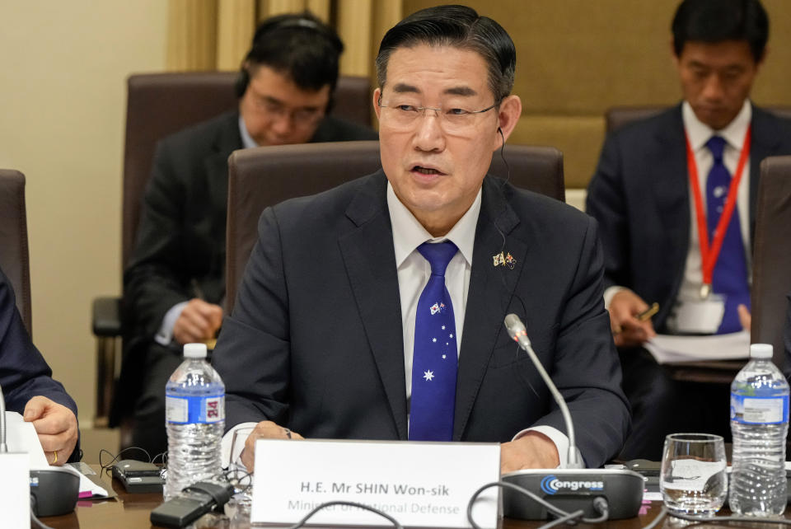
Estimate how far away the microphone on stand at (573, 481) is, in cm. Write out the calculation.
Edge pixels: (516, 314), (516, 519)
Real span ~ 23.1 cm
Span in pixels = 519 - 314 = 205 px
Focal length ~ 5060 px
Distance = focal length * real span / span in pixels = 5060 * 23.1 / 205 = 570.2 cm
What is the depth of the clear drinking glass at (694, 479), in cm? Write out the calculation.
Edge pixels: (693, 433), (693, 515)
Real span ~ 9.4 cm
Span in pixels = 515 - 433 = 82 px
Distance = focal length * real span / span in pixels = 5060 * 9.4 / 82 = 580.0 cm
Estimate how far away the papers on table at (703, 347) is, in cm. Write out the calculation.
Edge pixels: (646, 349), (750, 345)
Real span ~ 14.3 cm
Span in pixels = sqrt((750 - 646)**2 + (349 - 345)**2) = 104 px
Distance = focal length * real span / span in pixels = 5060 * 14.3 / 104 = 695.8 cm
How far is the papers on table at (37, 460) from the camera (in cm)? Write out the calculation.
Edge pixels: (5, 413), (102, 499)
Real span ~ 14.9 cm
Span in pixels = sqrt((102 - 5)**2 + (499 - 413)**2) = 130 px
Distance = focal length * real span / span in pixels = 5060 * 14.9 / 130 = 580.0 cm
